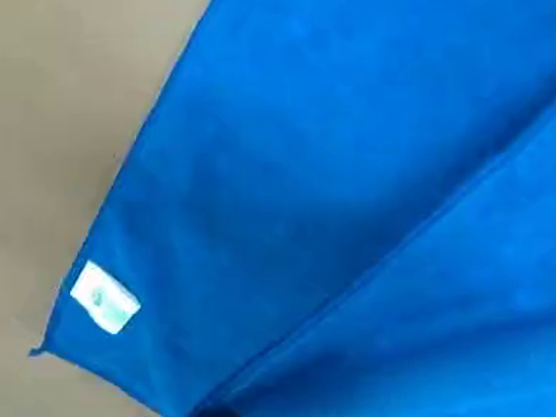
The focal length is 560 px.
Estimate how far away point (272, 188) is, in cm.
25.0
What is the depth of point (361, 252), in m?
0.253
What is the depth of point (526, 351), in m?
0.238
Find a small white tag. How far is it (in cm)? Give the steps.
Location: (103, 300)
Edges: (79, 277), (128, 321)
Size in the image = √((128 - 79)² + (321 - 277)²) = 66 px
Actual size ≈ 3.3 cm
Depth = focal length × actual size / size in the image = 560 × 3.3 / 66 = 28.0 cm
